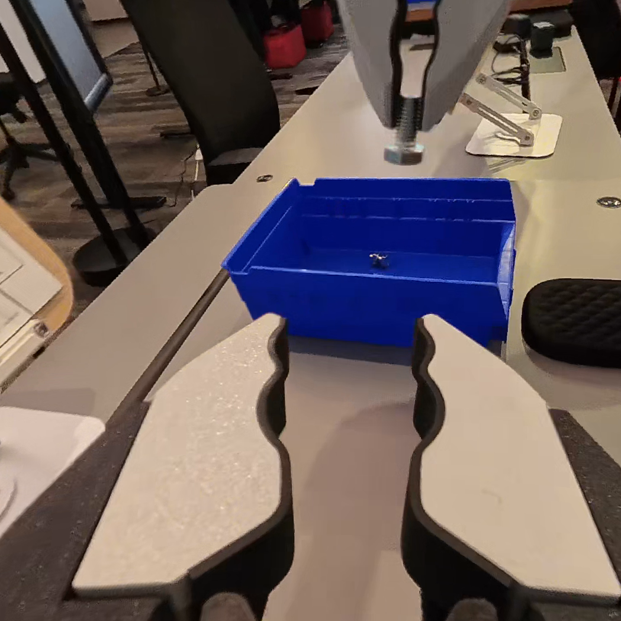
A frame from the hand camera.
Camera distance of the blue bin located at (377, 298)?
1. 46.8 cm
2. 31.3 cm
1.
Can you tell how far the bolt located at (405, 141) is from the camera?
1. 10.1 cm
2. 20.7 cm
2.
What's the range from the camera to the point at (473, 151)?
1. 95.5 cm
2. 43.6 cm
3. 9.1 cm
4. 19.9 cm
1.
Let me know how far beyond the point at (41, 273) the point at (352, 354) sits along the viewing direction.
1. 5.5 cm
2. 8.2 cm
2.
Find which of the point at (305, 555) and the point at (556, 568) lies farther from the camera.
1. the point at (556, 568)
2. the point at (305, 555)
2.
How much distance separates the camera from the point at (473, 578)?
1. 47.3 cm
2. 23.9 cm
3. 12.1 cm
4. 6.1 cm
4.
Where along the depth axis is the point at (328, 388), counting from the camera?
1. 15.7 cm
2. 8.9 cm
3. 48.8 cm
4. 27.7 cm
3.
